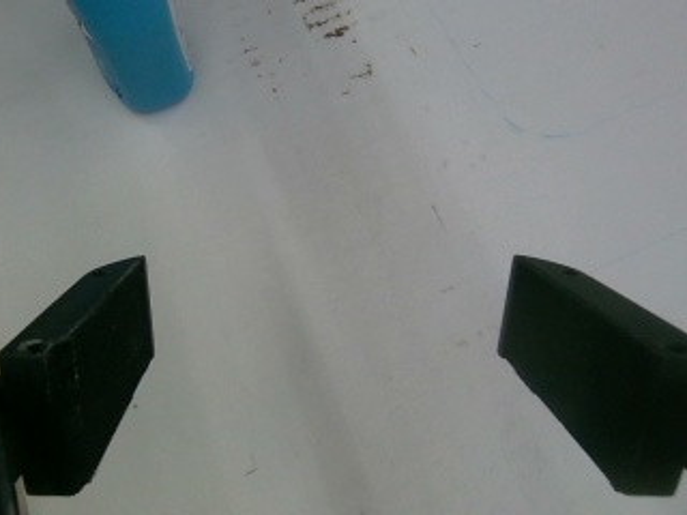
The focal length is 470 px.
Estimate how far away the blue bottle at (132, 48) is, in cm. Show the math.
Physical size ≈ 4.0 cm
Edges: (97, 62), (178, 32)
Size in the image = sqrt((178 - 97)^2 + (62 - 32)^2) = 86 px
Distance = focal length * physical size / size in the image = 470 * 4.0 / 86 = 21.9 cm
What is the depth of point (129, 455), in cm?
21.6
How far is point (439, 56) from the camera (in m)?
0.277
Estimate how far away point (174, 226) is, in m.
0.247
